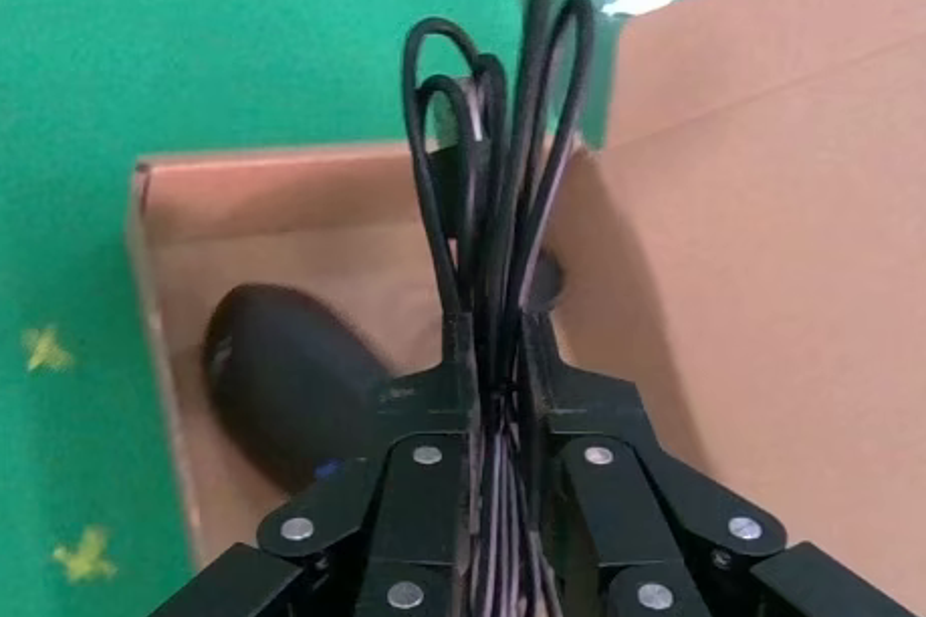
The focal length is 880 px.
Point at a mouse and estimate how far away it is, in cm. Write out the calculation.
Position in the image: (285, 380)
Edge pixels: (231, 438), (347, 323)
Apparent size = sqrt((347 - 231)**2 + (438 - 323)**2) = 163 px
True size ~ 5.8 cm
Distance = focal length * true size / apparent size = 880 * 5.8 / 163 = 31.3 cm
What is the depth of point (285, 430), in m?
0.300
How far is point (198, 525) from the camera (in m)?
0.298
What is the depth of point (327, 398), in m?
0.298
